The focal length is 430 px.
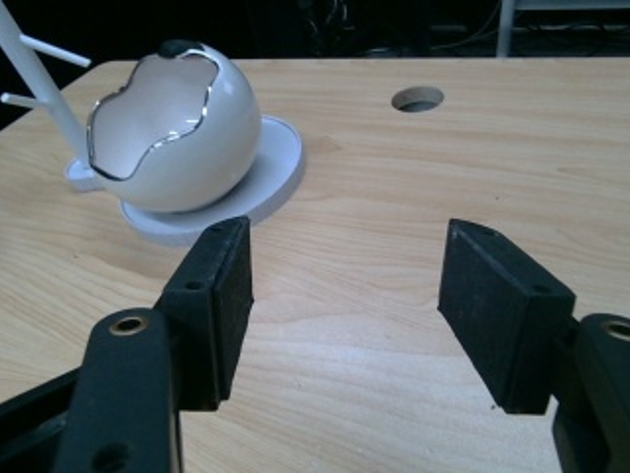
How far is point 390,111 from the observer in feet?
1.336

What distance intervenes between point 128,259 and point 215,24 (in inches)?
57.54

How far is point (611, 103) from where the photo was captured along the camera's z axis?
0.348 m

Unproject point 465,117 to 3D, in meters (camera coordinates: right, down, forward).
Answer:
(0.132, -0.104, 0.375)

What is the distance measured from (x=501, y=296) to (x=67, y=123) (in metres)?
0.428

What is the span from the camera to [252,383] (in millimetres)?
239

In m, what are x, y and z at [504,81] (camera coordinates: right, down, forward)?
(0.179, -0.146, 0.403)

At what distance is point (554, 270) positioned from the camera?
0.249m

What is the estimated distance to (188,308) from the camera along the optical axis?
0.074m

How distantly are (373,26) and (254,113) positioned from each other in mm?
1834

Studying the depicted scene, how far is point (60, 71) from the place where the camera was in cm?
120.4

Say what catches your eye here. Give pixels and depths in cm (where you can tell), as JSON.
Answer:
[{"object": "white post", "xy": [28, 66], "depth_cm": 35.6}, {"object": "bowl", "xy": [176, 133]}]

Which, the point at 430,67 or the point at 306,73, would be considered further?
the point at 306,73

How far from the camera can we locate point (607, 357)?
6.2 cm

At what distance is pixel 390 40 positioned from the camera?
6.442ft

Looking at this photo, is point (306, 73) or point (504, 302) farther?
point (306, 73)

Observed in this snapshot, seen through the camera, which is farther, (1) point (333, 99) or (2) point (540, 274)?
(1) point (333, 99)

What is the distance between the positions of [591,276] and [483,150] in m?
0.135
